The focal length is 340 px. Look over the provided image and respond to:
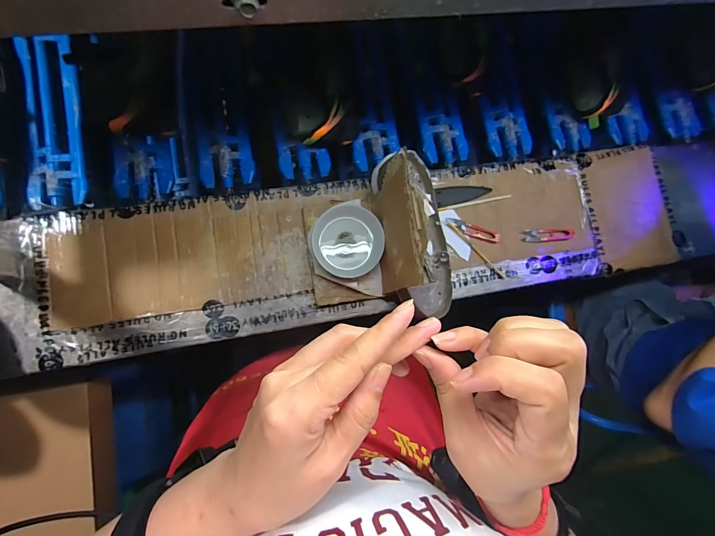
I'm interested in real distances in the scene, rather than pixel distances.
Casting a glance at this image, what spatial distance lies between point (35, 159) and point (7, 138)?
0.05 meters

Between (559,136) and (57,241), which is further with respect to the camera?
(559,136)

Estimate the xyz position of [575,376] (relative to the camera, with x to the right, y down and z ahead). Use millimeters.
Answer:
(103, 52, 161)

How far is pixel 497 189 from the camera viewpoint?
24.94 inches

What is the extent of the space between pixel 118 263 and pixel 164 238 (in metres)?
0.08

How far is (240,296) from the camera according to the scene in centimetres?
54.8

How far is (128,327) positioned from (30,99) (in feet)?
1.46

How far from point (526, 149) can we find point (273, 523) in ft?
2.49

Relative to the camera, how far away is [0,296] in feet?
1.65

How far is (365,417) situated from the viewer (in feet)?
0.56

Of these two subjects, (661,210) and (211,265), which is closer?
(211,265)

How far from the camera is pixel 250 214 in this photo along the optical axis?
0.56 meters

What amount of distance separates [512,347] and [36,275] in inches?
26.17

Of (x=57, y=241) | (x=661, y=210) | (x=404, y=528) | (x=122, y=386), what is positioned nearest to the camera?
(x=404, y=528)

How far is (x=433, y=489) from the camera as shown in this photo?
230 millimetres

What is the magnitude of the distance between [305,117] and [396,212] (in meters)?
0.24

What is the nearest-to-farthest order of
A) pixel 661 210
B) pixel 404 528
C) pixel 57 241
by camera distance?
pixel 404 528 < pixel 57 241 < pixel 661 210

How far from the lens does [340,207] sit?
52.6 centimetres

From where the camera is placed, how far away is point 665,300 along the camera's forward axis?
0.74 m

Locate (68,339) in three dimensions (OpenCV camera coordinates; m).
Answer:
(-0.444, 0.110, 0.508)

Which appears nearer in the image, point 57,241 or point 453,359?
point 453,359

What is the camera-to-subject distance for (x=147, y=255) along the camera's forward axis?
534mm

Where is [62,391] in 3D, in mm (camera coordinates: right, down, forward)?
(-545, 227, 609)
